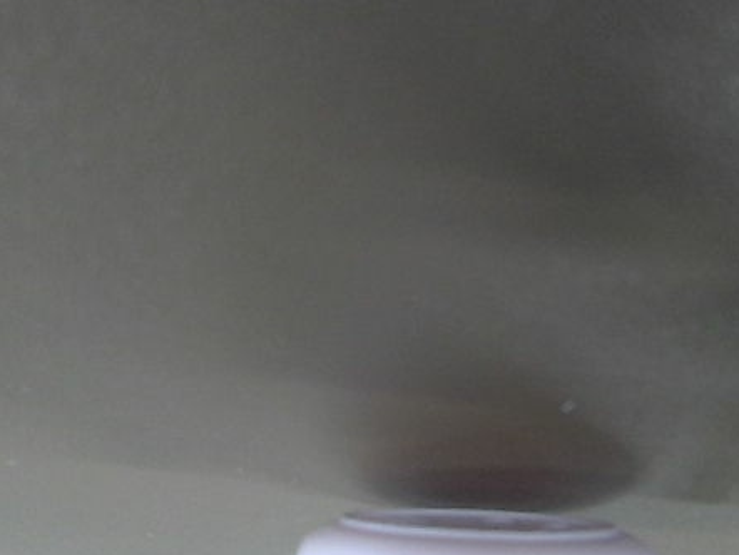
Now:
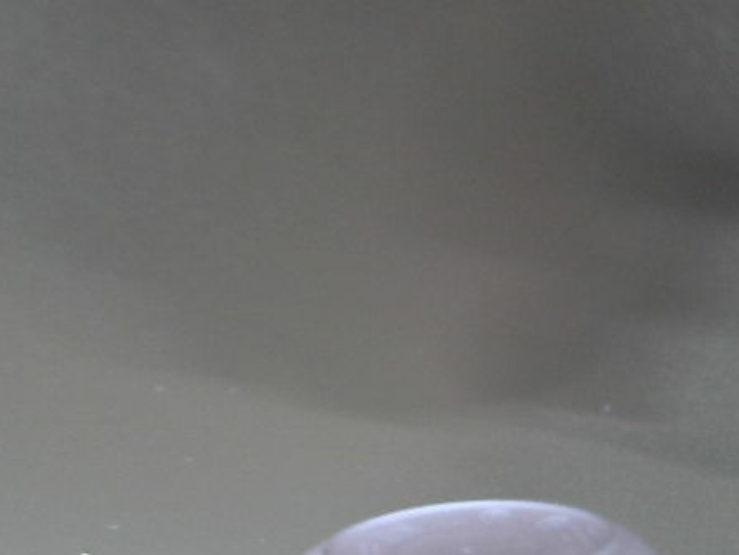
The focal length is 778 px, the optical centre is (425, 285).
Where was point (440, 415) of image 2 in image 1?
[334, 416]
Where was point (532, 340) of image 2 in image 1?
[450, 324]
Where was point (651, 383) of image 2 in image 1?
[632, 378]
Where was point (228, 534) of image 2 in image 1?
[111, 529]
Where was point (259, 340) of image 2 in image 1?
[34, 327]
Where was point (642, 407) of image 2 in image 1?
[619, 405]
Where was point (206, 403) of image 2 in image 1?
[4, 404]
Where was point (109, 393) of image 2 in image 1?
out of view
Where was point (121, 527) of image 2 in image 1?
out of view
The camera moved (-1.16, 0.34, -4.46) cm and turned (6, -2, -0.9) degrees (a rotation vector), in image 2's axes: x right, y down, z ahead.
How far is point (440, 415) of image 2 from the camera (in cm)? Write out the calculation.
Match in image 1: (334, 416)
Lens distortion: small
Without the rotation = (334, 416) rotated by (-6, 2, 0.9) degrees = (357, 500)
Shift in y = 500 - 415 = 85 px
Pixels from centre = 500 - 285 = 215 px
Depth = (focal length * move down - pixels from centre * move ahead) / shift = (778 * 0.34 - 215 * (-4.46)) / 85 = (264.52 - (-958.9)) / 85 = 1223.42 / 85 = 14.4 cm
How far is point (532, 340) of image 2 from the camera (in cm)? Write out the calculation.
Match in image 1: (450, 324)
Lens distortion: small
Without the rotation = (450, 324) rotated by (-6, 2, 0.9) degrees = (476, 407)
Shift in y = 407 - 340 = 67 px
Pixels from centre = 407 - 285 = 122 px
Depth = (focal length * move down - pixels from centre * move ahead) / shift = (778 * 0.34 - 122 * (-4.46)) / 67 = (264.52 - (-544.12)) / 67 = 808.64 / 67 = 12.1 cm
